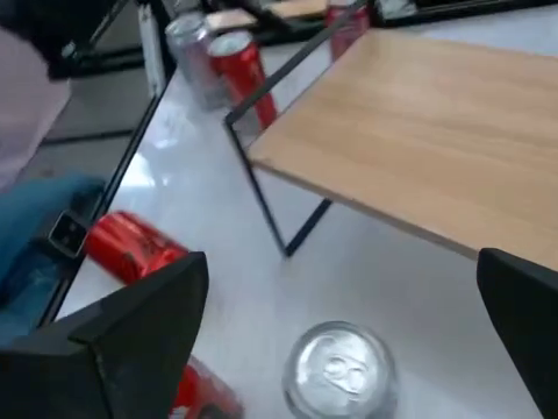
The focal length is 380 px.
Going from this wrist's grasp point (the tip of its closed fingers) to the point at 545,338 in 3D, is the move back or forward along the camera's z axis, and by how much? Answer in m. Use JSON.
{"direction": "back", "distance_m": 0.029}

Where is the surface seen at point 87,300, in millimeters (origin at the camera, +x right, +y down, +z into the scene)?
(-208, 100, 430)

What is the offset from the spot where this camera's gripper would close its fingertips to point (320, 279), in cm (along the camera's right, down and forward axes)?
(2.2, 5.1, 26.7)

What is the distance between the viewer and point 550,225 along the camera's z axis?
19.4 centimetres

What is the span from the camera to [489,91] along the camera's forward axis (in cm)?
27.0

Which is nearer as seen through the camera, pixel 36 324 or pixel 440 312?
pixel 440 312

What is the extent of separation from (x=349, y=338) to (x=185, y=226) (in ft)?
0.995

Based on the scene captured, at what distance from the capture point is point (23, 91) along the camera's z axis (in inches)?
88.44

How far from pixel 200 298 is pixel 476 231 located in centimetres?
16.6

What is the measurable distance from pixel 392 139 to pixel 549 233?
0.116 m

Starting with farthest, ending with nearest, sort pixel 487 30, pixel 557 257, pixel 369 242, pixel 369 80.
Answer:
pixel 487 30 → pixel 369 242 → pixel 369 80 → pixel 557 257

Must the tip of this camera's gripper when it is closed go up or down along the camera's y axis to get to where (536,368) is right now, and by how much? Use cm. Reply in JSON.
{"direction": "down", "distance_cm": 1.8}

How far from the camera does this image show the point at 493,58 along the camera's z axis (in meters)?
0.294

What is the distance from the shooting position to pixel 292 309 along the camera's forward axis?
1.190 feet

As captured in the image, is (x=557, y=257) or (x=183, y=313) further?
(x=557, y=257)

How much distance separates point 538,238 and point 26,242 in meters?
0.562

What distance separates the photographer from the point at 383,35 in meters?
0.354

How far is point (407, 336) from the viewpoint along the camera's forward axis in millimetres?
318

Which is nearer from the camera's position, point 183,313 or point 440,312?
point 183,313

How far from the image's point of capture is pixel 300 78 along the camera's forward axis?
609mm

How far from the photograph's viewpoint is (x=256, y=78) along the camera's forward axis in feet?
1.615

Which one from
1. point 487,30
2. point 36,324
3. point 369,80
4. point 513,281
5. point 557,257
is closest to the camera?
point 513,281

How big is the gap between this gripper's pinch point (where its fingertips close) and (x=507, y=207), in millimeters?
151

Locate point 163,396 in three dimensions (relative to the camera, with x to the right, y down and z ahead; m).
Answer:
(-0.024, 0.040, 0.083)

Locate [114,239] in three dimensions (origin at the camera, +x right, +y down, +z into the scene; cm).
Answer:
(-16.0, 2.9, 38.3)

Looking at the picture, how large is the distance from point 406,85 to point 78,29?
0.765m
